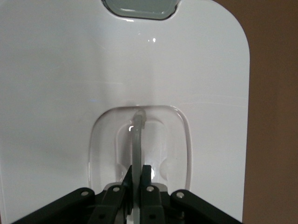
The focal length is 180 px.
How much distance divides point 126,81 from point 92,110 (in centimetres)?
3.8

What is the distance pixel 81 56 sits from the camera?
0.15m

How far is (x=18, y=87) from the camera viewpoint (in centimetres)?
14.2

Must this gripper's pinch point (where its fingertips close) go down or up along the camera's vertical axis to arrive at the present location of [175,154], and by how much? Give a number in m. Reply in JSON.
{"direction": "up", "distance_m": 0.023}

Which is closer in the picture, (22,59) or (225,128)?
(22,59)

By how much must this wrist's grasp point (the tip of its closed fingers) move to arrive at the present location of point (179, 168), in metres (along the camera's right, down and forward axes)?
(0.039, -0.008, 0.015)

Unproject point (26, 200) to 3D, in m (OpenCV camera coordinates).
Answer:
(-0.107, 0.074, 0.154)

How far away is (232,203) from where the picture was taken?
0.669ft

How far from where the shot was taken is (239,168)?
19.9cm

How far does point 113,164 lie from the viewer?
6.47 inches

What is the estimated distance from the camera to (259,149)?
39.1 centimetres

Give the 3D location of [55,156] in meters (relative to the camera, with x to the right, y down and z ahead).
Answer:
(-0.082, 0.037, 0.155)

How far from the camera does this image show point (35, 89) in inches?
5.70

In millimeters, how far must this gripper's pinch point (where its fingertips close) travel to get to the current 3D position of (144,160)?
20

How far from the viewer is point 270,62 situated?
1.229ft

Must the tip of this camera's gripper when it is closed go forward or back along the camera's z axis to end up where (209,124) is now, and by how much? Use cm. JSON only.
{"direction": "forward", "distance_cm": 1.9}

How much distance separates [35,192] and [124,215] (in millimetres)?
94

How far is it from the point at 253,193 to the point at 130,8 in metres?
0.44

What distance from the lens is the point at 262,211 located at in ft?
1.35

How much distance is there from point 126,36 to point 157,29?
2.9 centimetres

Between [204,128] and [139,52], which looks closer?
[139,52]

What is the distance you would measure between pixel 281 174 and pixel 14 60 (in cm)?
52.3

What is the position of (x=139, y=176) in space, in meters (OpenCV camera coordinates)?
(-0.008, 0.046, 0.134)

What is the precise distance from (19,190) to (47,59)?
0.11 meters
